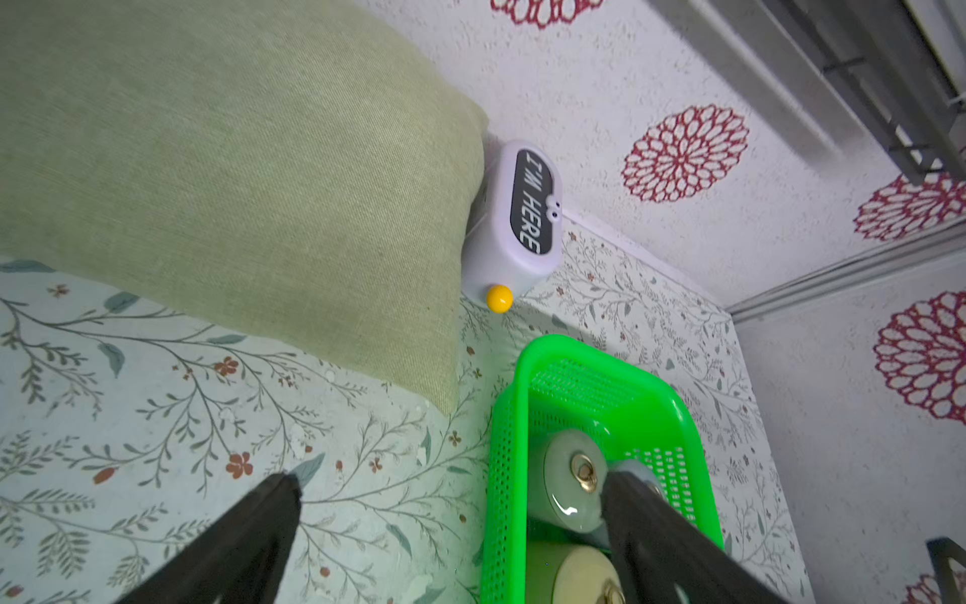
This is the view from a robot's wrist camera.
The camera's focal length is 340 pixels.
* **the bright green basket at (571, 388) lateral side relative to the gripper:** Right.
* **forward gap from the gripper tips along the gripper's axis to the bright green basket:** 246mm.
